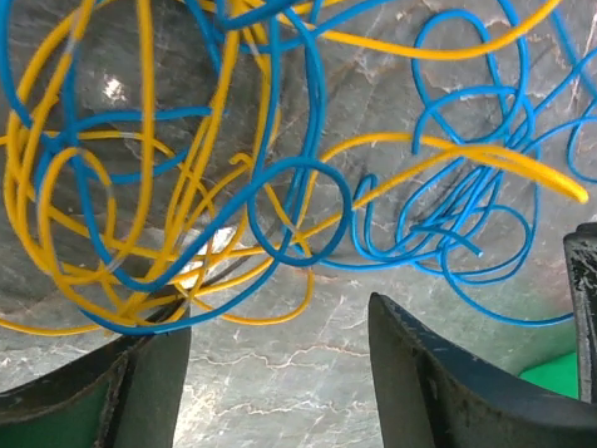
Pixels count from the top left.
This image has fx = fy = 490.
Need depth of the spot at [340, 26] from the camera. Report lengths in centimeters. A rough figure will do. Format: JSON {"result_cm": 13}
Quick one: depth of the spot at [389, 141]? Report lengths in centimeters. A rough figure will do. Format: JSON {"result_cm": 16}
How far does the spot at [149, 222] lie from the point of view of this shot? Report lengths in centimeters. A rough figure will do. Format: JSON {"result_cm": 13}
